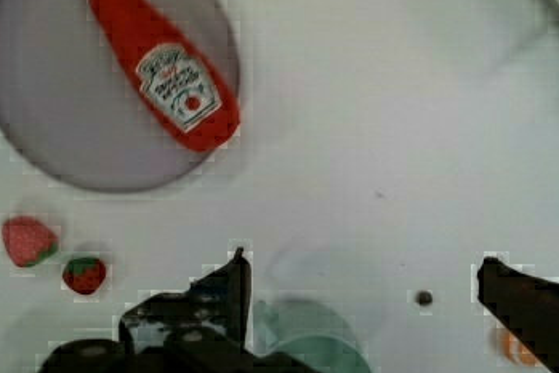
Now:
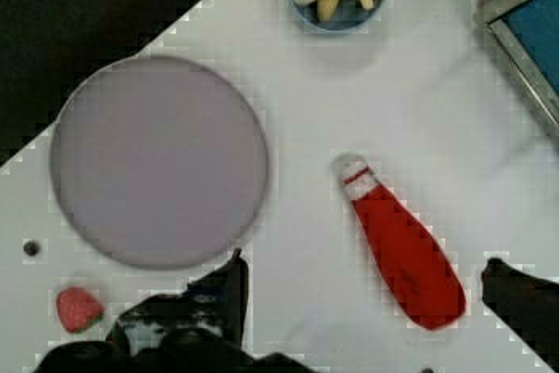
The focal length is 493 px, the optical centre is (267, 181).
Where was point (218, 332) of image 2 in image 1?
on the gripper
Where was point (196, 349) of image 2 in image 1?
on the gripper
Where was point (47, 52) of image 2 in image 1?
hidden
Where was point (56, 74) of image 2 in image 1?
hidden
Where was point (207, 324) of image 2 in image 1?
on the gripper
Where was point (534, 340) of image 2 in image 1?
on the gripper
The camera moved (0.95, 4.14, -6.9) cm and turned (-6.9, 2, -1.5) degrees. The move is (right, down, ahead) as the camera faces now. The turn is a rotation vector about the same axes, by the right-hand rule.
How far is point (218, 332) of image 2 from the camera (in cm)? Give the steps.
In image 1: it moves with the camera, so can't triangulate
Estimated depth: about 10.6 cm
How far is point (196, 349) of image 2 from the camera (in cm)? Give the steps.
In image 1: it moves with the camera, so can't triangulate
Estimated depth: about 9.5 cm
